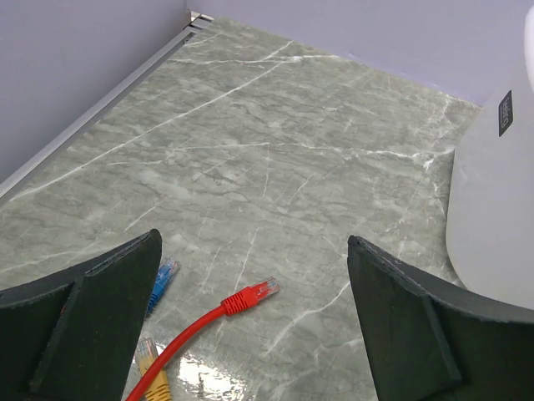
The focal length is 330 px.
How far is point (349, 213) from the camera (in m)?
0.293
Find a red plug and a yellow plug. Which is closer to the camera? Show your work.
Red plug: pixel (247, 298), depth ≈ 22.3 cm
Yellow plug: pixel (160, 388), depth ≈ 18.8 cm
Compare the depths: 18.8 < 22.3
Closer to the camera: yellow plug
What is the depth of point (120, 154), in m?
0.294
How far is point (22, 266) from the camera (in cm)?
22.4
